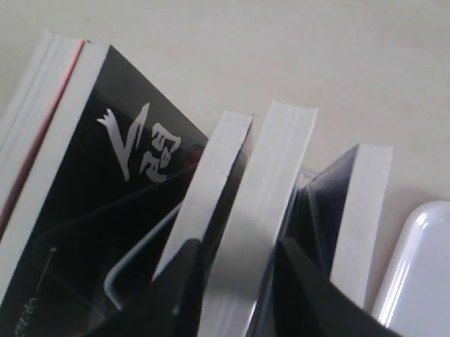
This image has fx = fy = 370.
Q1. In the picture, is moving to the tray at column 441, row 281 from the centre a move away from or towards the right edge?
A1. Towards

Q2. Which way should the camera pan to bring the tray at column 441, row 281 to the centre of the view, right or left?
A2. Right

Q3. Sorting detections by x ascending, would the blue book at column 363, row 204 come after or before an object sitting exactly at the image centre?
A3. After

